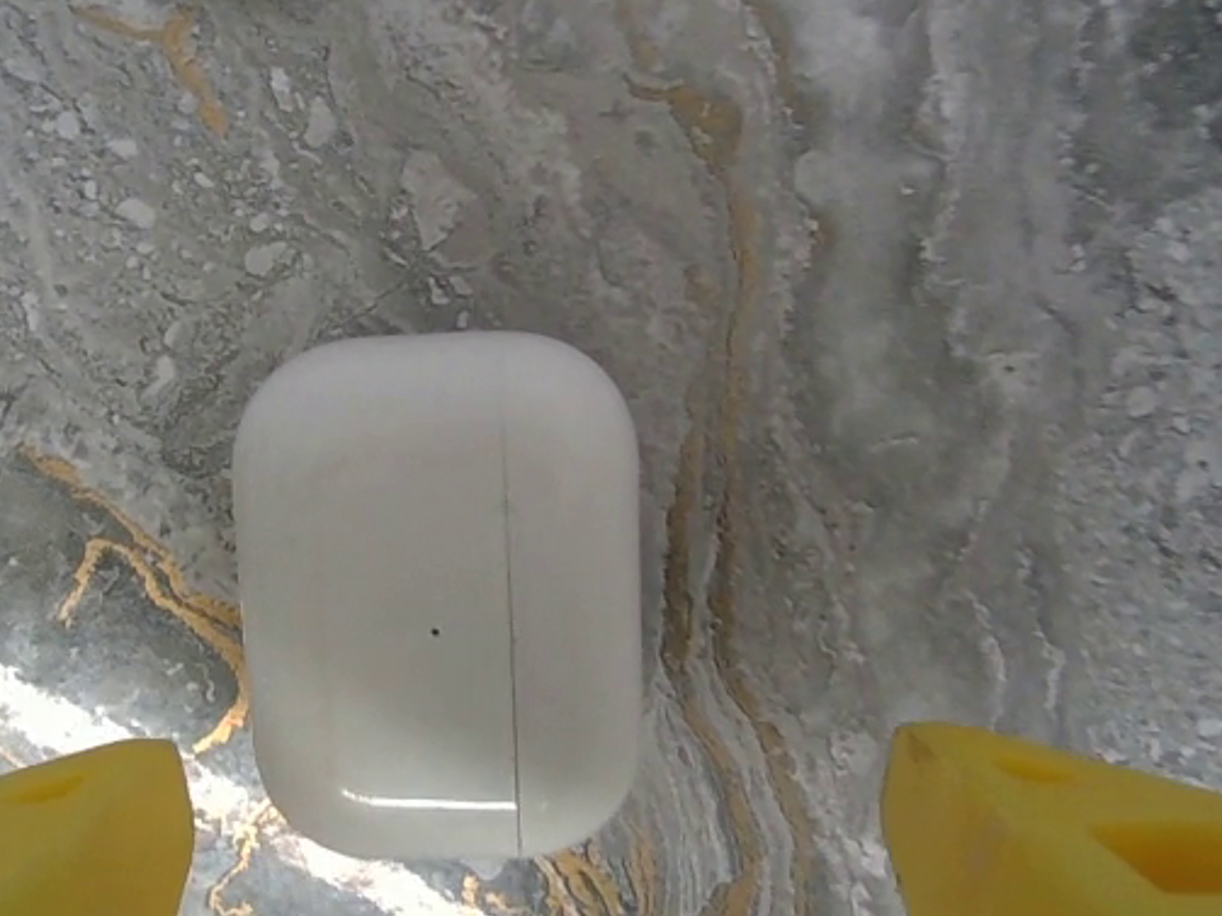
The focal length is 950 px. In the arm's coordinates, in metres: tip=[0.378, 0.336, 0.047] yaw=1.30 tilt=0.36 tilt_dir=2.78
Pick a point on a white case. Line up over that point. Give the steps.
White case: pixel (438, 538)
Going straight down, the gripper lands at: (533, 746)
Error right in the image ~ -0.009 m
Error up in the image ~ 0.022 m
Image right, in the arm's axes = (cos(yaw), sin(yaw)) = (cos(1.30), sin(1.30)) = (0.267, 0.964)
Image up, in the arm's axes = (-sin(yaw), cos(yaw)) = (-0.964, 0.267)
Move = error right * image right + error up * image up = -0.009 * (0.267, 0.964) + 0.022 * (-0.964, 0.267) = (-0.024, -0.003) m
New position = tip + move = (0.378, 0.336) + (-0.024, -0.003) = (0.354, 0.333) m
Length of the move = sqrt((-0.024)**2 + (-0.003)**2) = 0.024 m
Lined up to begin with (within 0.02 m)? 0.024 >= 0.02, so no
